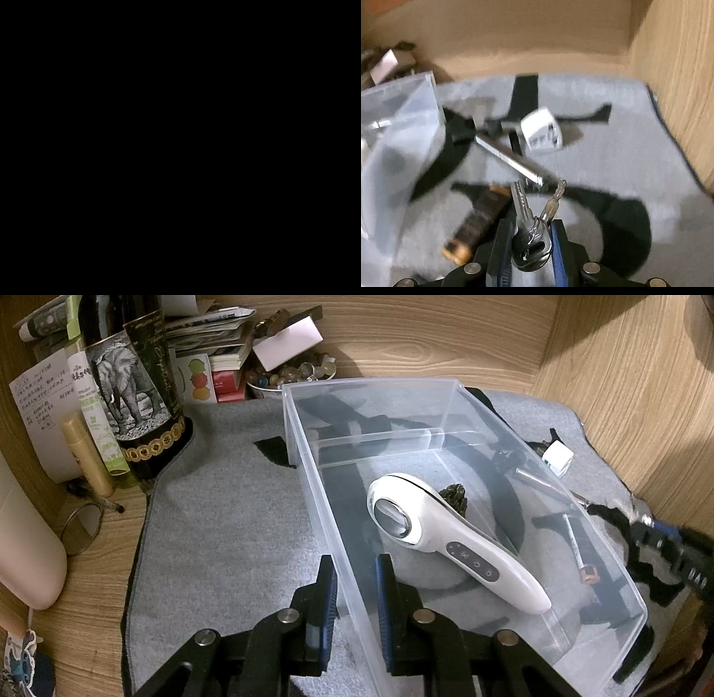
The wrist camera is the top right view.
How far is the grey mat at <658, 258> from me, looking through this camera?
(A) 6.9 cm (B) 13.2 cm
B
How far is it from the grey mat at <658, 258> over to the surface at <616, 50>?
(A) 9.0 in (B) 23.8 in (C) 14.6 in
C
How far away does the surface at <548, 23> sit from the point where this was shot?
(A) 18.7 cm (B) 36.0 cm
B
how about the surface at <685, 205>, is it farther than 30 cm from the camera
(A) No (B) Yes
A
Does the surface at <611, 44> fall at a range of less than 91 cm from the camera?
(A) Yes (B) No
A
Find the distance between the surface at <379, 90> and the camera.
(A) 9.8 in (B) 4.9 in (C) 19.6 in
A
